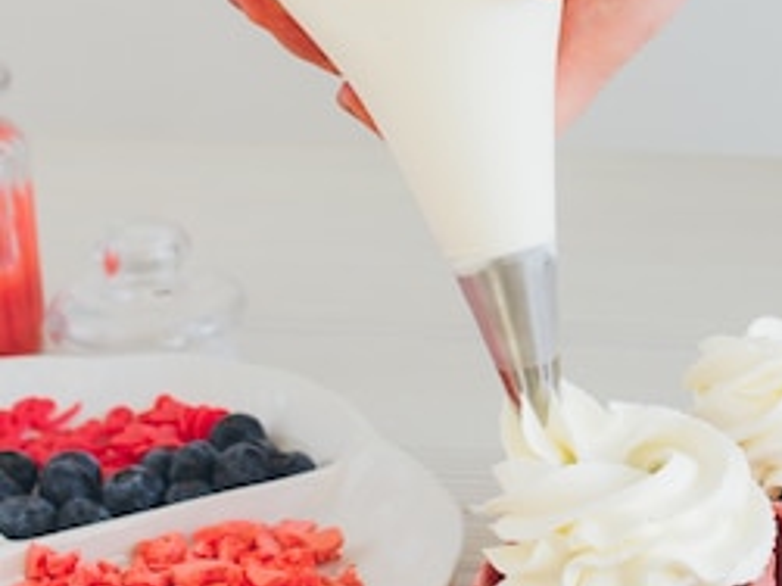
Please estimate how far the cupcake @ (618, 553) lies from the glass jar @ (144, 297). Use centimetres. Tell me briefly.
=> It comes to 31.2 cm.
